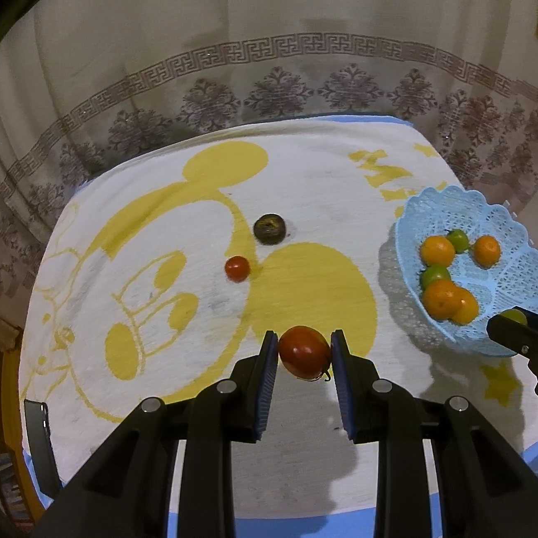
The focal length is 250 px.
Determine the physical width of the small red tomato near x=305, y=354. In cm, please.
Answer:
Around 2.8 centimeters, I'd say.
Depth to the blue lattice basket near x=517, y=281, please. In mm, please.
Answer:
Roughly 240 millimeters from the viewpoint.
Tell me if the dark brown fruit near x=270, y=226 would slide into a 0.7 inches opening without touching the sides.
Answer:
No.
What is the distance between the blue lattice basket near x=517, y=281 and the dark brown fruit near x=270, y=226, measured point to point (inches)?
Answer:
It's about 12.7 inches.
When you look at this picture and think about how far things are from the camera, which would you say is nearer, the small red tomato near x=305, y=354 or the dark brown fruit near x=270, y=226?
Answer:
The small red tomato.
